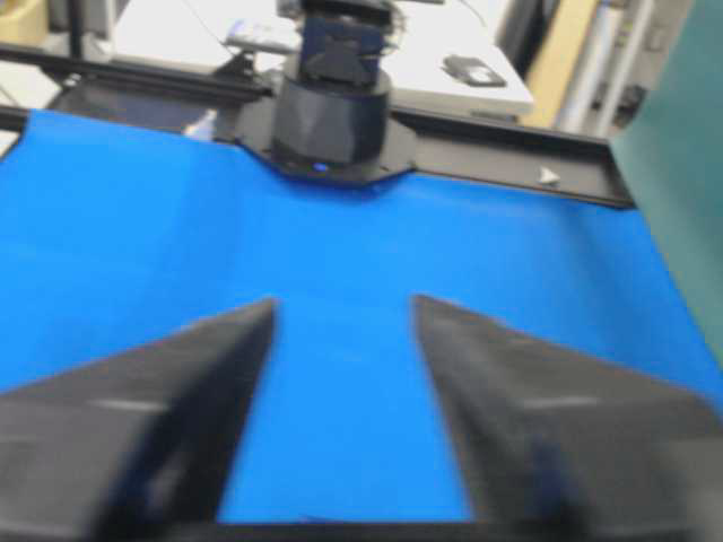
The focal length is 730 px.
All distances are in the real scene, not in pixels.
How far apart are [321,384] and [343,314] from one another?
8.6 centimetres

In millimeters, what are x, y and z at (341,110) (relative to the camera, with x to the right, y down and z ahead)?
(-15, -176, 748)

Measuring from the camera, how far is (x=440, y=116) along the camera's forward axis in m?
0.94

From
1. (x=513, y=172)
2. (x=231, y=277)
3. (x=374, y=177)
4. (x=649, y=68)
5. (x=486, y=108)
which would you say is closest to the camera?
(x=231, y=277)

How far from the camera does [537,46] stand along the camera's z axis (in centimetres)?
241.5

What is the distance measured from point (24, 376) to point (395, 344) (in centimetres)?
27.3

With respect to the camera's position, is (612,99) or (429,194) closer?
(429,194)

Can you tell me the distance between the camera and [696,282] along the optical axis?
703 mm

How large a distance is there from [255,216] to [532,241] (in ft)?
0.92

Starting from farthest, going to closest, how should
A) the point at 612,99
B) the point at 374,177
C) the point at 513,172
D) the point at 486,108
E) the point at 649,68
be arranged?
1. the point at 649,68
2. the point at 612,99
3. the point at 486,108
4. the point at 513,172
5. the point at 374,177

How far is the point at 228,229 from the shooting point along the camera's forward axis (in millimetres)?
672

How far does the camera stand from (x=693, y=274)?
0.71 metres

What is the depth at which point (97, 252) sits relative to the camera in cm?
60.7

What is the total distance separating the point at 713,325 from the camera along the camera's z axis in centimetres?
66.1

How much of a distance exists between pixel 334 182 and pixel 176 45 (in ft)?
1.53

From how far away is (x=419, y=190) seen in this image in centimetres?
78.6

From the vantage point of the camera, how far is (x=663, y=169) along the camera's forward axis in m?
0.82

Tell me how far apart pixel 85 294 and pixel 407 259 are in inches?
11.22

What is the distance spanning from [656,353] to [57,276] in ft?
1.65

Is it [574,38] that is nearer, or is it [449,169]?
[449,169]

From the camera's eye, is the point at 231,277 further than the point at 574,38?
No

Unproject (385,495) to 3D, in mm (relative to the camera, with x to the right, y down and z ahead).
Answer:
(19, 137, 472)

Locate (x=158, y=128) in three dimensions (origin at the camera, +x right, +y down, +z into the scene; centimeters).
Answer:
(-21.9, -17.1, 81.3)
